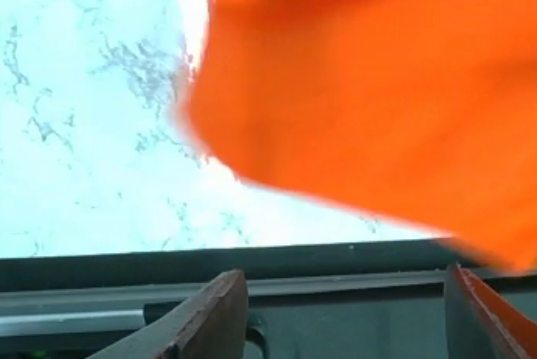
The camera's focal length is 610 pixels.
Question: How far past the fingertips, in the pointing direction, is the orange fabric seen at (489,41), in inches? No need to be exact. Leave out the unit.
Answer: 4

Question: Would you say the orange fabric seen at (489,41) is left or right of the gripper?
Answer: right

